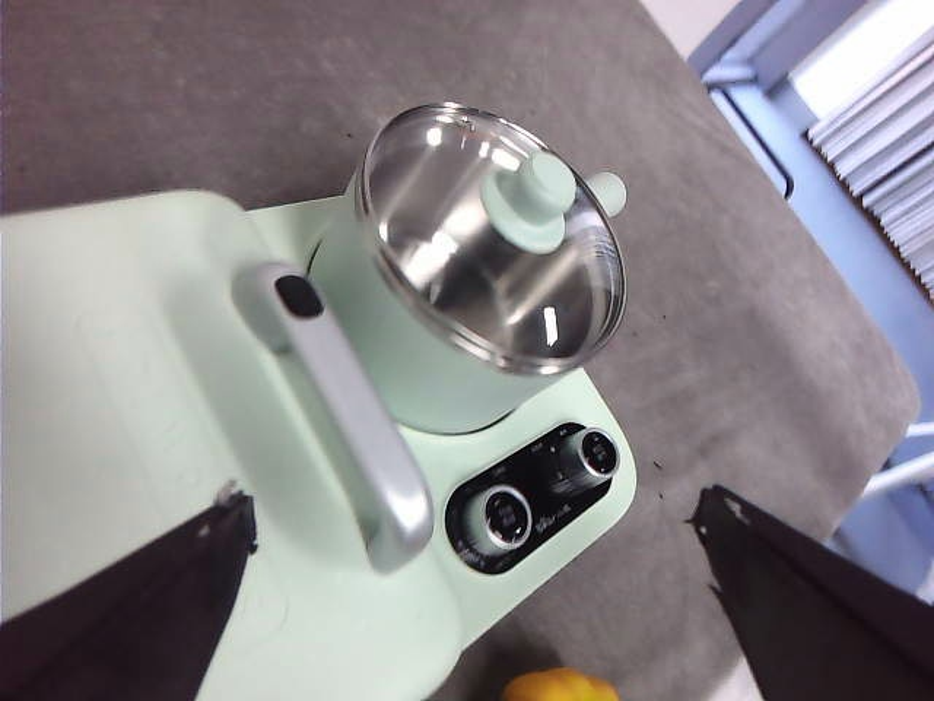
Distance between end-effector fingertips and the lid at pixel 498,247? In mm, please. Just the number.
233
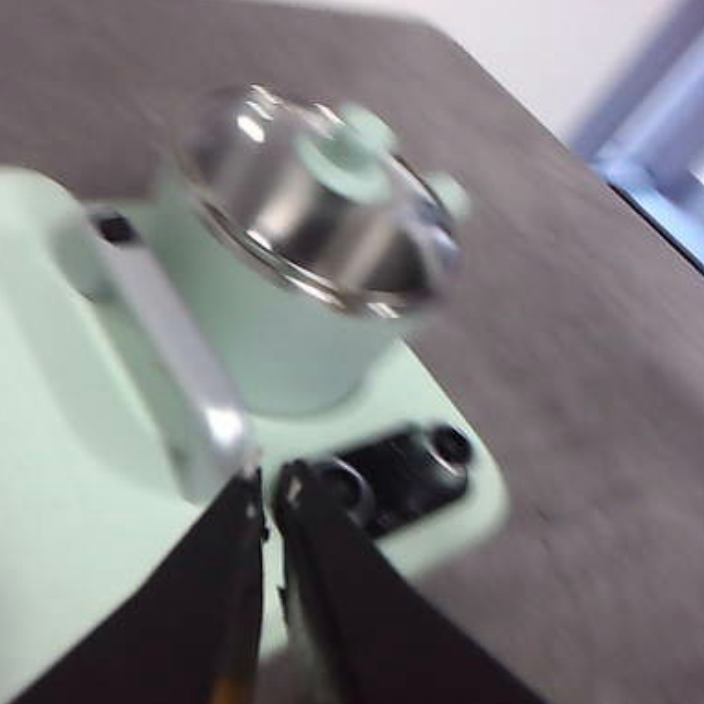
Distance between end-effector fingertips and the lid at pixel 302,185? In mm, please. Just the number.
311
